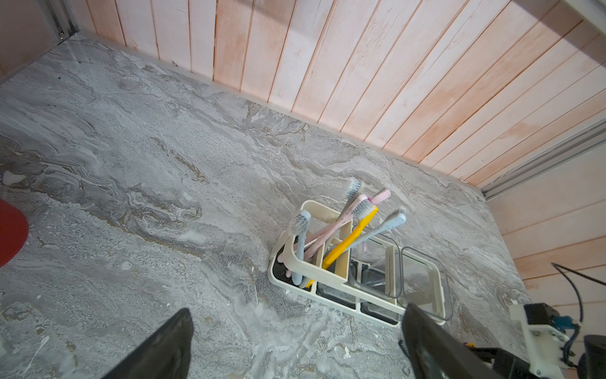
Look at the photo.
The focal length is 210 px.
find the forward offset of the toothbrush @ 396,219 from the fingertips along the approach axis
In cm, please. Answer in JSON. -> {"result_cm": 10.8}
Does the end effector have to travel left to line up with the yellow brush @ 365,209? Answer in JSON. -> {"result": false}
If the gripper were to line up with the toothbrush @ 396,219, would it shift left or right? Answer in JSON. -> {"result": "right"}
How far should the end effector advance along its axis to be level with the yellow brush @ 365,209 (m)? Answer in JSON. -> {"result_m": 0.104}
